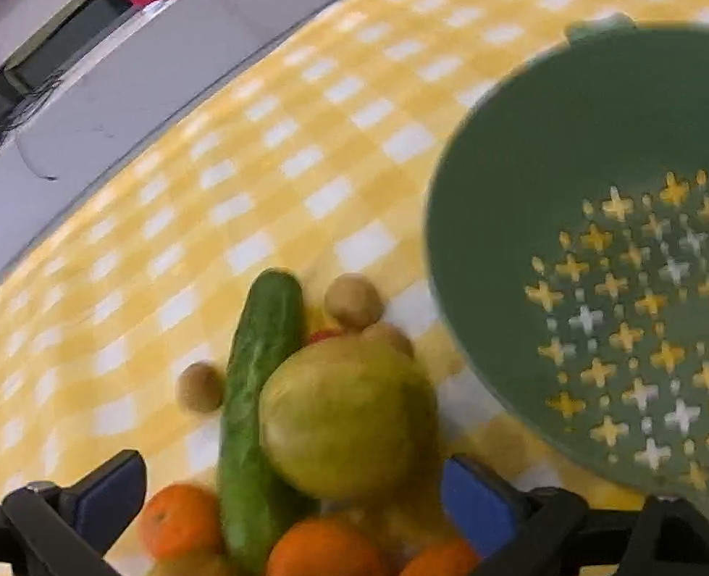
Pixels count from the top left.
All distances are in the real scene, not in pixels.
**Question:** What's the length of the vector from the spot at (560, 506) to the spot at (387, 105)?
**Answer:** About 33.8 cm.

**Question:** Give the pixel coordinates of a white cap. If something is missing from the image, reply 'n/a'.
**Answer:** n/a

**Question:** Give a pixel on the green colander, and its distance along the optical axis in cm. If something is missing from the image, reply 'n/a'.
**Answer:** (658, 132), 21.9 cm

**Question:** Which is nearer in depth, the spot at (460, 549) or the spot at (667, 122)?
**Answer:** The spot at (460, 549), by the look of it.

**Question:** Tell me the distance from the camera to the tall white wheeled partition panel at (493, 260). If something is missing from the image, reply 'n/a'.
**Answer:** n/a

